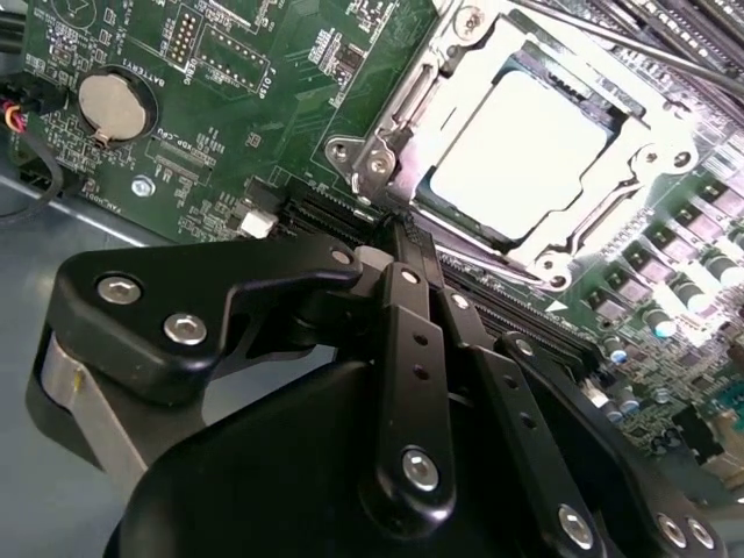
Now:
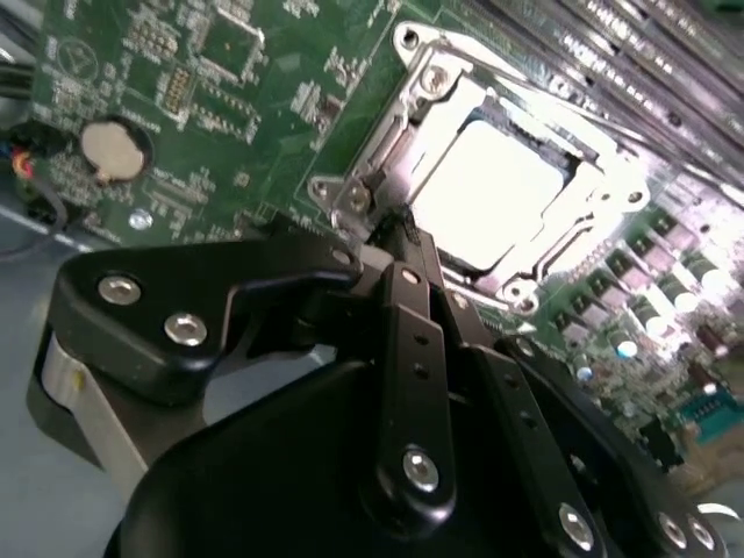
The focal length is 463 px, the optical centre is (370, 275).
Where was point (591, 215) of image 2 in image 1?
[633, 179]
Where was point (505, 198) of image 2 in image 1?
[541, 158]
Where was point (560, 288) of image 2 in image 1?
[596, 262]
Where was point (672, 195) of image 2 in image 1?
[723, 158]
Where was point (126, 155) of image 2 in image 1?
[127, 112]
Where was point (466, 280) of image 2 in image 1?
[496, 253]
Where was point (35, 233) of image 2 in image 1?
[28, 198]
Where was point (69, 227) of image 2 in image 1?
[64, 193]
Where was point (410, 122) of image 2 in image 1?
[441, 73]
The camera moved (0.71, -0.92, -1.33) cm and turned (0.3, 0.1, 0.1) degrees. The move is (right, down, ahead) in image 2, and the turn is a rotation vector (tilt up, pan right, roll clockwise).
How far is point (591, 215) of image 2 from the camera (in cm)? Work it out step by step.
In image 1: (633, 179)
Lens distortion: small
With the camera's turn undone = (633, 179) rotated by (-0.3, -0.1, -0.1) degrees = (631, 181)
Shift in x = 631 - 591 = 40 px
Pixels from centre = 631 - 370 = 261 px
Depth = (focal length · move right - pixels from centre · move ahead) / shift = (463 · 0.71 - 261 · (-1.33)) / 40 = (328.73 - (-347.13)) / 40 = 675.86 / 40 = 16.9 cm
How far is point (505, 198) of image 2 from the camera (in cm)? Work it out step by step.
In image 1: (541, 158)
Lens distortion: small
With the camera's turn undone = (541, 158) rotated by (-0.3, -0.1, -0.1) degrees = (540, 160)
Shift in y = 160 - 198 = -38 px
Pixels from centre = 160 - 275 = -115 px
Depth = (focal length · move down - pixels from centre · move ahead) / shift = (463 · (-0.92) - (-115) · (-1.33)) / (-38) = (-425.96 - 152.95) / (-38) = -578.91 / (-38) = 15.2 cm
